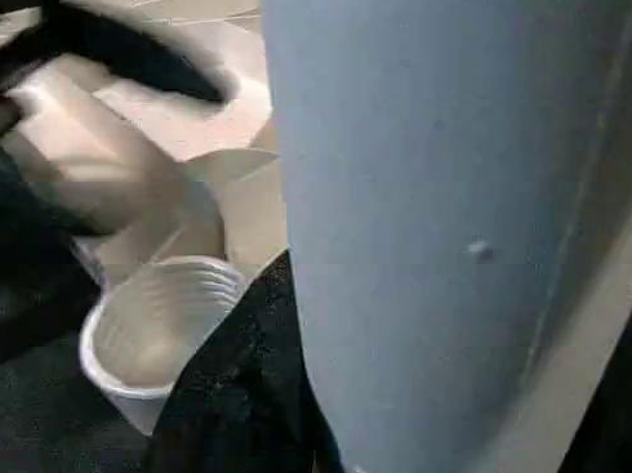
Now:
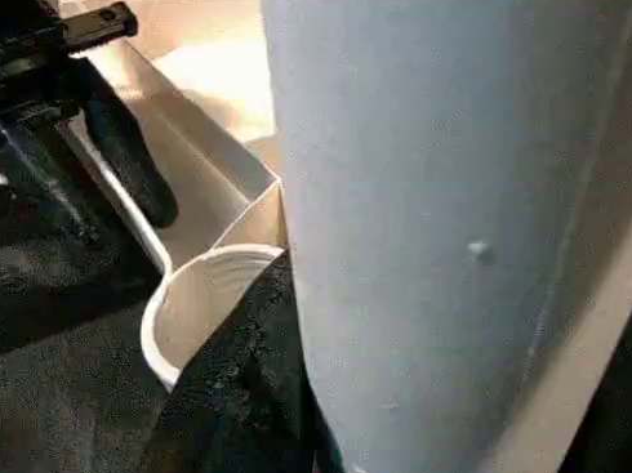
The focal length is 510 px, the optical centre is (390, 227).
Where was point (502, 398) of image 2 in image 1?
on the gripper
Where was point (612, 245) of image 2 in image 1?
on the gripper
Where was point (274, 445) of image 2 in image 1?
on the gripper
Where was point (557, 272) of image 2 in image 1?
on the gripper
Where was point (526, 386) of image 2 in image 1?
on the gripper
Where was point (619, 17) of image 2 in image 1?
on the gripper
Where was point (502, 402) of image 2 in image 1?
on the gripper
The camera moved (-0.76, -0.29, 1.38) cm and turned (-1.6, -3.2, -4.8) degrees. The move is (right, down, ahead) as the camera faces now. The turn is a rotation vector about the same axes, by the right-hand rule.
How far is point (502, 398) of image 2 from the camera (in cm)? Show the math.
Same point in image 1: it moves with the camera, so can't triangulate
Depth: about 6.1 cm
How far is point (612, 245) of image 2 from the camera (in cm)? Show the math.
Same point in image 1: it moves with the camera, so can't triangulate
Depth: about 5.2 cm
